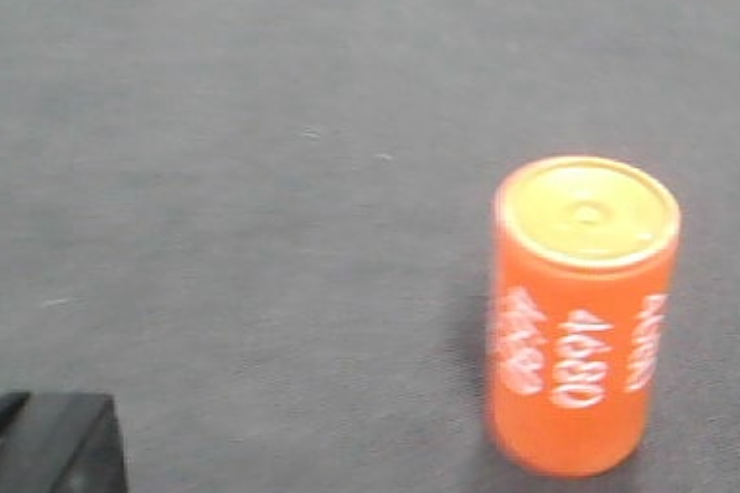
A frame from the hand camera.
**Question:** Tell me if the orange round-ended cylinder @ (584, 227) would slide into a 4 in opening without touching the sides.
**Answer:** Yes

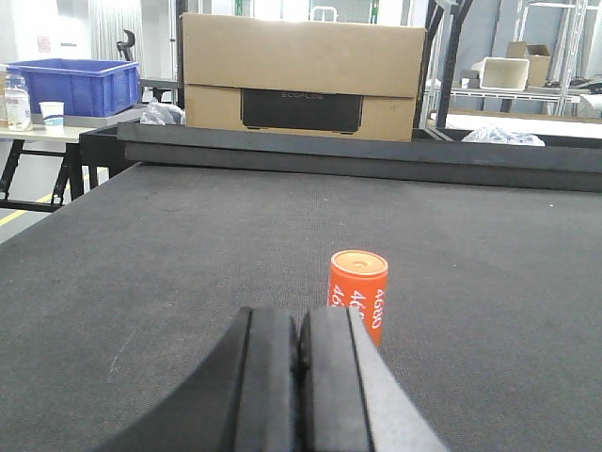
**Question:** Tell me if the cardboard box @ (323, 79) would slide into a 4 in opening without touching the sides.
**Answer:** No

